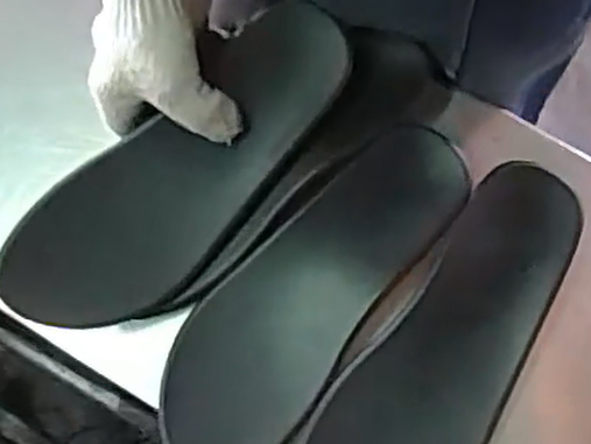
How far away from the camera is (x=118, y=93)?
51.1 cm

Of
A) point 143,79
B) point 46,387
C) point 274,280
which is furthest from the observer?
point 46,387

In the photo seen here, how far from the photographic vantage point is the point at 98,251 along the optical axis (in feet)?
1.750

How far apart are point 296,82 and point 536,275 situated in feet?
0.640

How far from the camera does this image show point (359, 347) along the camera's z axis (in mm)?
536

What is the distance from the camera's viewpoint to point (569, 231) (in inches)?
21.05

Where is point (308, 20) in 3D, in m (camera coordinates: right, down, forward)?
(0.008, -0.128, 0.533)

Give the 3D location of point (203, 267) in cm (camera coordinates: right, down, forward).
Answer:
(-5.9, 2.9, 54.5)

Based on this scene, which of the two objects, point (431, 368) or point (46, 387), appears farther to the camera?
point (46, 387)

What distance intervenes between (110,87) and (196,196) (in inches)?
3.38

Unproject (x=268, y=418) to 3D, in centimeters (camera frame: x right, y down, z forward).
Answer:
(-1.7, 12.2, 52.8)

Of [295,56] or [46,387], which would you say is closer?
[295,56]

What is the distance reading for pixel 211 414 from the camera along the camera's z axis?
1.737 feet

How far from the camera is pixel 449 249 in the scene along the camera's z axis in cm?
54.2

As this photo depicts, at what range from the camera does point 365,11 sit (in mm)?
515

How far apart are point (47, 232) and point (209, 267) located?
0.337ft

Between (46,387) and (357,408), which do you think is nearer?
(357,408)

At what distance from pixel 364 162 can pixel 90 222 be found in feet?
0.588

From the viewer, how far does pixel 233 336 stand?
540 mm

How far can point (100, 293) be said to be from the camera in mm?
530

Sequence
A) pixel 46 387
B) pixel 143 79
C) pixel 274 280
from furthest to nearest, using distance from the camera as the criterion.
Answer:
pixel 46 387, pixel 274 280, pixel 143 79

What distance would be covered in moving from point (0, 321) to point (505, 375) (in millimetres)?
342

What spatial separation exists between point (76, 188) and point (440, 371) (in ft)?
0.839
